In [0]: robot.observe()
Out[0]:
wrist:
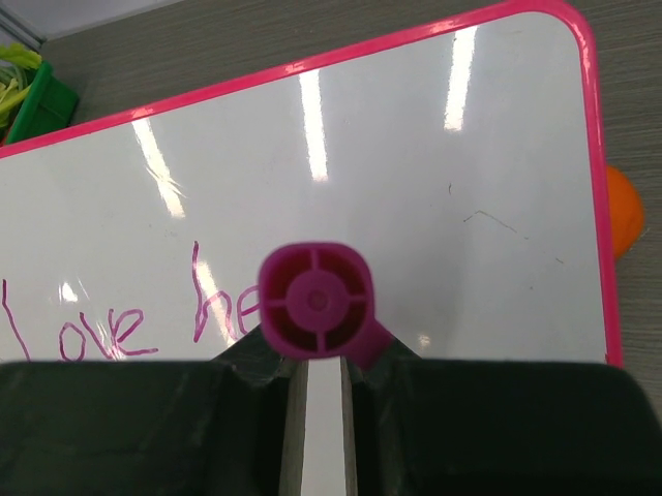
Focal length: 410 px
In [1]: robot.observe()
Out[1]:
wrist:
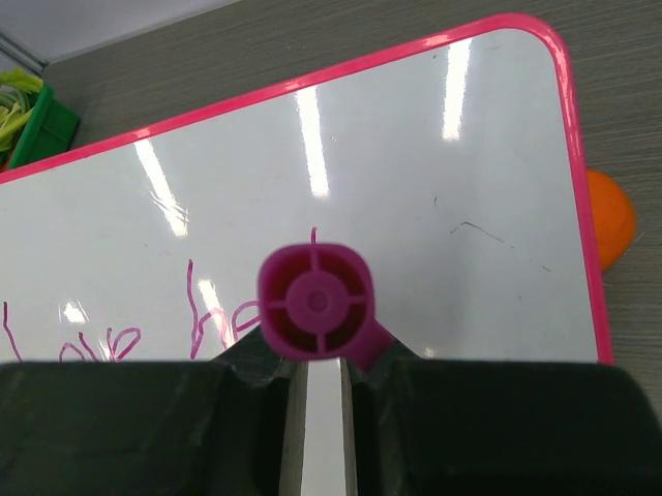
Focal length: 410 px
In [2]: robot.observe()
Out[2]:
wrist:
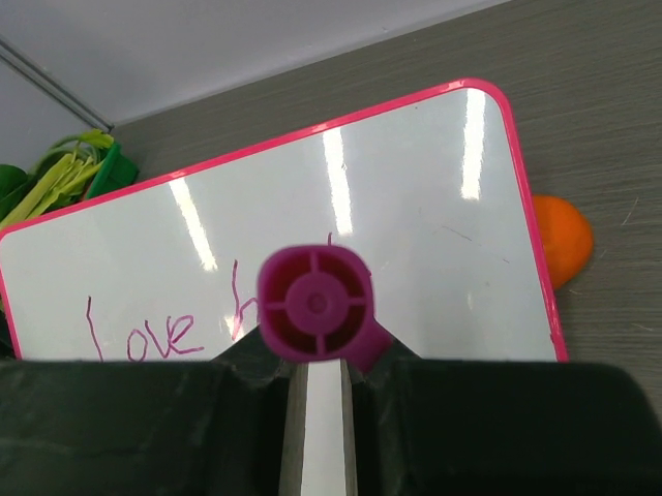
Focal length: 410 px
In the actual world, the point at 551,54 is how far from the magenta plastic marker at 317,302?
48.5 centimeters.
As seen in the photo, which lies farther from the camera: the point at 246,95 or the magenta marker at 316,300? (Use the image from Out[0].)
The point at 246,95.
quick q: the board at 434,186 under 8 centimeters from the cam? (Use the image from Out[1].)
No.
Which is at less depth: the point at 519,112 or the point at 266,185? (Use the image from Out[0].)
The point at 519,112.
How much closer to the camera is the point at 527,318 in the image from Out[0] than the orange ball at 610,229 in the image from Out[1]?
4.7 centimeters.
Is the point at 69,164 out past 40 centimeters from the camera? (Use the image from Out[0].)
No.
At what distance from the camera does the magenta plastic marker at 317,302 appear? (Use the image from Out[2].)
6.3 centimeters.
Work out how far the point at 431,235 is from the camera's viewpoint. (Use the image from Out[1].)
18.5 centimeters.
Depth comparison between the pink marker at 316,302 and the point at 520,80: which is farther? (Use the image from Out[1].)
The point at 520,80.
